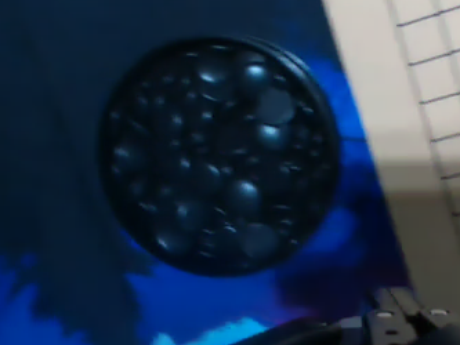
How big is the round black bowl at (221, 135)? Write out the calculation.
Physical size ≈ 12.9 cm
Edge pixels: (100, 157), (339, 157)
Apparent size = 339 − 100 = 239 px
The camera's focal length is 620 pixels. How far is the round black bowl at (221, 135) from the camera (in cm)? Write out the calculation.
Distance = focal length × physical size / apparent size = 620 × 12.9 / 239 = 33.5 cm
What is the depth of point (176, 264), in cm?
34.2
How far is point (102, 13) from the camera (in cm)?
37.2
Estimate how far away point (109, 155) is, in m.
0.339
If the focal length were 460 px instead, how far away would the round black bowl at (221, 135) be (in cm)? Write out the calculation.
Distance = focal length × physical size / apparent size = 460 × 12.9 / 239 = 24.8 cm
